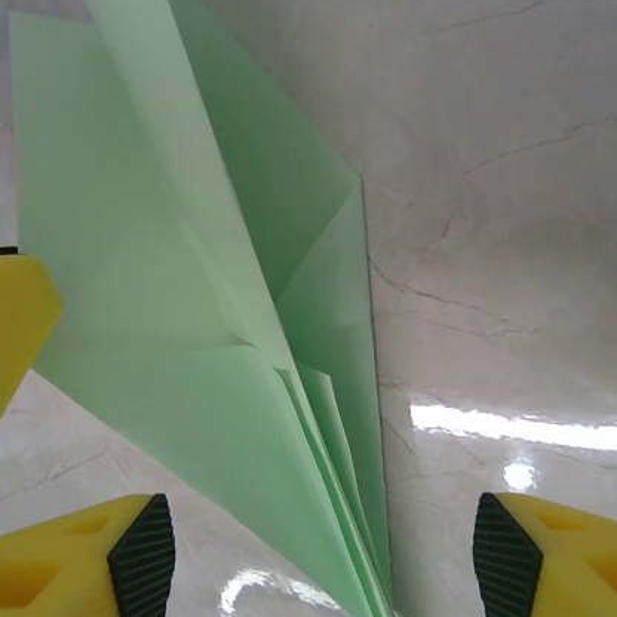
the mint-green paper at x=166, y=344 left-right relation to gripper: left
remaining stroke from the gripper tips to the mint-green paper at x=166, y=344: 7.0 cm
